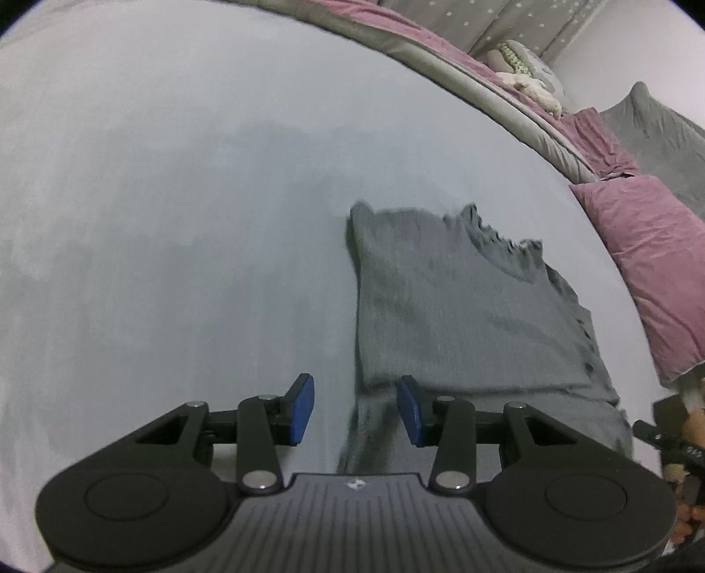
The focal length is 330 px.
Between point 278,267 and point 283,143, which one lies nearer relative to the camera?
point 278,267

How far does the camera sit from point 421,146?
40.6cm

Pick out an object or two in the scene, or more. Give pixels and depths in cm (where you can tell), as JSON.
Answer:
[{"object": "pillow", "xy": [651, 264]}, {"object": "pale grey-blue sheet", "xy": [176, 220], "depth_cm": 19.2}, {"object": "dark grey garment", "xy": [463, 308], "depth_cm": 25.5}]

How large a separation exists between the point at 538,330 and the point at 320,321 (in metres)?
0.223

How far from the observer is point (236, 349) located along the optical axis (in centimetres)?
17.1

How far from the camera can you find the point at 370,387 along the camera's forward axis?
18.3 cm

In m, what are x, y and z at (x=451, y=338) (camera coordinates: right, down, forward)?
(0.071, 0.023, 0.230)

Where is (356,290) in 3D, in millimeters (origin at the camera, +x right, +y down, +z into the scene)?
(1, -11, 229)

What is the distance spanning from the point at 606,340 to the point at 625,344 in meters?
0.099

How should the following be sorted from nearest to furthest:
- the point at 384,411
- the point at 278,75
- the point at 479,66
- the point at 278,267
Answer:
the point at 384,411 → the point at 278,267 → the point at 278,75 → the point at 479,66

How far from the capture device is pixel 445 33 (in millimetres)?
1496

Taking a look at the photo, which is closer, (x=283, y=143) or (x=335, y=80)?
(x=283, y=143)

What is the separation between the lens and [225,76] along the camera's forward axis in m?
0.315

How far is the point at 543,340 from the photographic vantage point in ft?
0.947

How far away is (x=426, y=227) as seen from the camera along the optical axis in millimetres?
293

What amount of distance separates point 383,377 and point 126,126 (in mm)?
303

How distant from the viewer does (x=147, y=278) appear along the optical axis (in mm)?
165

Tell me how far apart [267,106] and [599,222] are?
83.4 centimetres
